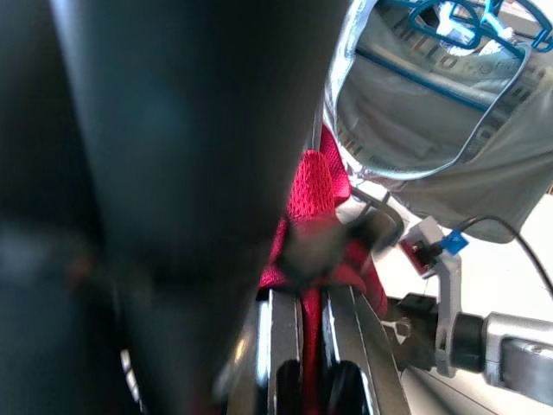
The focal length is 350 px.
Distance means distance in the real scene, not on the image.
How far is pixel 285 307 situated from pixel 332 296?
0.010 m

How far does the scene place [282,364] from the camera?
0.064 meters

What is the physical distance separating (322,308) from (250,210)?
1.11 inches

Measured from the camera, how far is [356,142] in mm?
528

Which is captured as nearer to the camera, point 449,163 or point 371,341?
point 371,341

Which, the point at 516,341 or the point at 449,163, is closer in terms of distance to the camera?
the point at 516,341

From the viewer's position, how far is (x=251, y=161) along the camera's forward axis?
64mm

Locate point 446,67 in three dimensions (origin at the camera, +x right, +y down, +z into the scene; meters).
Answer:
(0.212, -0.176, 0.448)

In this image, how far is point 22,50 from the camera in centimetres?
5.4

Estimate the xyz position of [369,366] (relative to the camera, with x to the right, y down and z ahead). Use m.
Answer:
(0.016, 0.029, 0.064)

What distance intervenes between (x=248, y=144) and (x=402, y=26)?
48.4 centimetres

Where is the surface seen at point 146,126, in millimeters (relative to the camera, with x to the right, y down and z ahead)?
(-20, -12, 52)

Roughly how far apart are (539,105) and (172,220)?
468 mm

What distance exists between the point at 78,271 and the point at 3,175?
0.062 ft

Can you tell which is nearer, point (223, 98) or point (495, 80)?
point (223, 98)

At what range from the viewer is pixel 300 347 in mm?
66

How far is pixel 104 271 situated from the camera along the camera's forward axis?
0.063 m

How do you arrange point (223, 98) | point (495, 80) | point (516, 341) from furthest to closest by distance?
point (495, 80)
point (516, 341)
point (223, 98)

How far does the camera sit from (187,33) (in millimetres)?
44

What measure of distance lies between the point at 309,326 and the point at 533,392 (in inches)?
12.68

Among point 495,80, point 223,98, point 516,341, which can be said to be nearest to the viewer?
point 223,98

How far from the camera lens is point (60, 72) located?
5.3cm

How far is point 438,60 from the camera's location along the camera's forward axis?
0.450 m
